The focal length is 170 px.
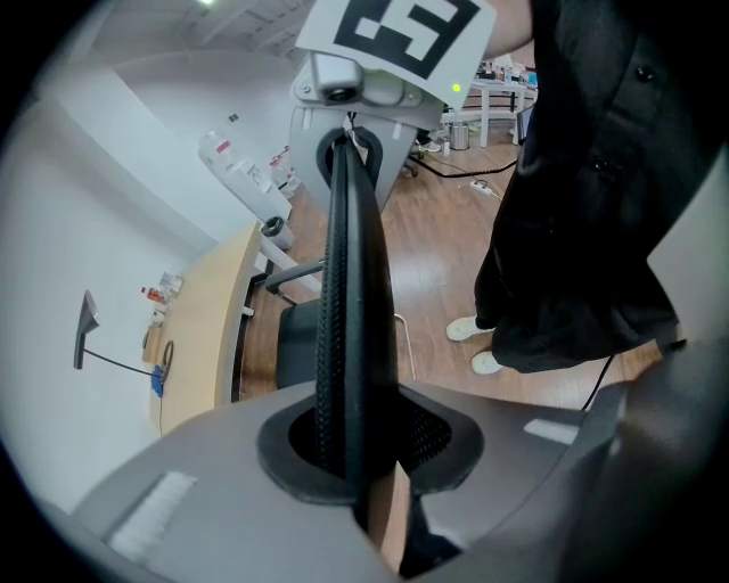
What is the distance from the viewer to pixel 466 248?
3.476 feet

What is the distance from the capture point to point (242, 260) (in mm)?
530

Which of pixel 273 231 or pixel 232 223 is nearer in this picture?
pixel 232 223

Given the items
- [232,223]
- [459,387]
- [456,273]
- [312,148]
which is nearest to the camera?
[312,148]

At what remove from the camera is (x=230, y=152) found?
120.3 centimetres

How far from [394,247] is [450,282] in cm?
48.8

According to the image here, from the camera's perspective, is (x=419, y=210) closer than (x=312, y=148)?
No

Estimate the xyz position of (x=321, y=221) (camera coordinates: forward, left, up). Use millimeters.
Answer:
(1782, 459, 751)

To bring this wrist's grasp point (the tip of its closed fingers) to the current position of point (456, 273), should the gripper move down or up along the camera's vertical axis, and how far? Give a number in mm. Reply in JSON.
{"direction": "up", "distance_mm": 153}

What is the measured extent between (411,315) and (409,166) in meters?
1.516

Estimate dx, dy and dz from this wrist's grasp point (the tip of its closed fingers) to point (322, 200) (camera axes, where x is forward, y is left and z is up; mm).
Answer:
(14, 40, 124)

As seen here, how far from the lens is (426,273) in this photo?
3.582ft

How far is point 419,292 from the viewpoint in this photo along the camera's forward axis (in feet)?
3.470

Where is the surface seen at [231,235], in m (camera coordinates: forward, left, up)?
(1.246, 1.157, 0.478)

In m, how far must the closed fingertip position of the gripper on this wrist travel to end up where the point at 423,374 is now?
0.921

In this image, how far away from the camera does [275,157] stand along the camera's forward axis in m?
2.166

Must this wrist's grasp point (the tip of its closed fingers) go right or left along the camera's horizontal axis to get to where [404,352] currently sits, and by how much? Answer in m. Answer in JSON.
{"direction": "right", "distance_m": 0.236}

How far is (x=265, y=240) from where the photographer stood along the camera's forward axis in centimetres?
68.7

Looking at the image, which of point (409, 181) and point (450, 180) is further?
point (409, 181)

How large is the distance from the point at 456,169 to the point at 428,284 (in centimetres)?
138.4

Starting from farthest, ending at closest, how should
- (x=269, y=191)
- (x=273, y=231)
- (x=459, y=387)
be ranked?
(x=269, y=191), (x=273, y=231), (x=459, y=387)

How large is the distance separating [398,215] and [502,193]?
98.2 cm

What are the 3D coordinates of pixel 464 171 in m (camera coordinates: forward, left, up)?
(1.379, -1.025, 1.202)

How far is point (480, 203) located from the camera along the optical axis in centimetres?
116.4

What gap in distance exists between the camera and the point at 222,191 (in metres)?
1.164

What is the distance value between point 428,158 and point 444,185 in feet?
1.966

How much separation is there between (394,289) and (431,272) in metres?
0.269
